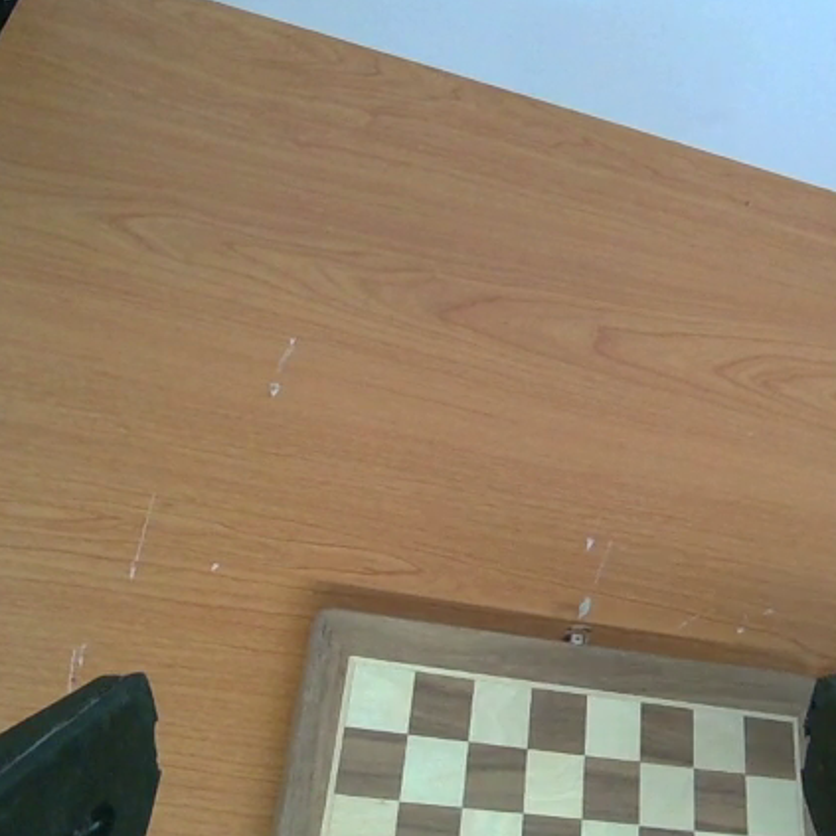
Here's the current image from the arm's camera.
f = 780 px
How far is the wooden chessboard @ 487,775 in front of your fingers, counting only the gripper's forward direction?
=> About 20.1 centimetres.
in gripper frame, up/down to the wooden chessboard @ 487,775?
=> Move 23.3 centimetres down.
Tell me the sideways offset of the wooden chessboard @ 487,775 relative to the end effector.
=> About 0.3 centimetres to the right.
